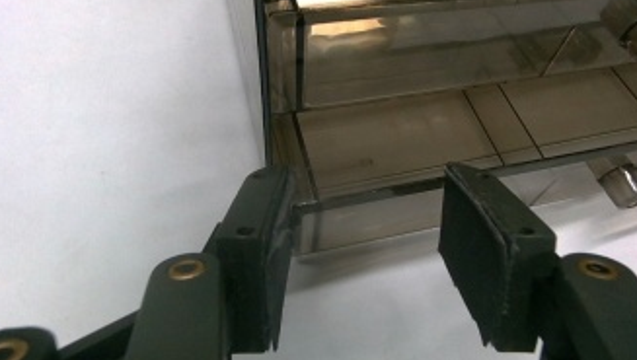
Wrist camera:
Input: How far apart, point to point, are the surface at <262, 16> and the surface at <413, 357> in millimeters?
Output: Around 94 mm.
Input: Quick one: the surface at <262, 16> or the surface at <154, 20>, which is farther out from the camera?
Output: The surface at <154, 20>.
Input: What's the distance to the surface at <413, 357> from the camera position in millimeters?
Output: Around 115 mm.
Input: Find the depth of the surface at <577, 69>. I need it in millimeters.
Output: Around 106 mm.
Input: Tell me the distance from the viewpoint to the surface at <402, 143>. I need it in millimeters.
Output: Around 143 mm.
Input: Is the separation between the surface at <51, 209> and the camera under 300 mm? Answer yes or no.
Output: Yes.
